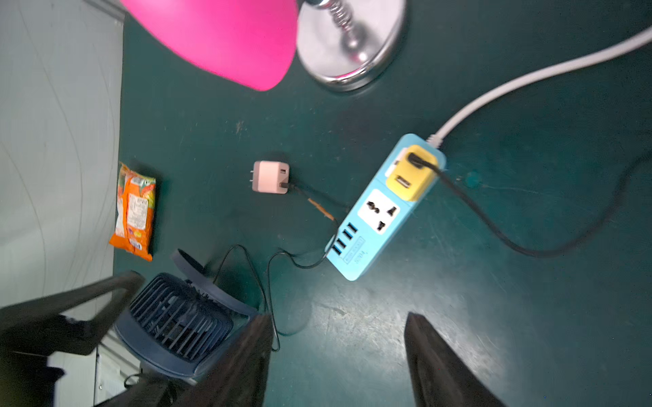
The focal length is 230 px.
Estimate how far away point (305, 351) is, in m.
0.310
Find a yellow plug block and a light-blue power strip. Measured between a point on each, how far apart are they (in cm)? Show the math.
Yellow plug block: pixel (408, 181), depth ~ 19.0 cm
Light-blue power strip: pixel (361, 240), depth ~ 25.3 cm
Difference in the image plane ~ 6.4 cm
Depth difference = 25.3 - 19.0 = 6.3 cm
Total distance = sqrt(difference in the image plane**2 + depth difference**2) = sqrt(6.4**2 + 6.3**2) = 9.0 cm
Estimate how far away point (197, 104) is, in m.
0.431
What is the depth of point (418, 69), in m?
0.265
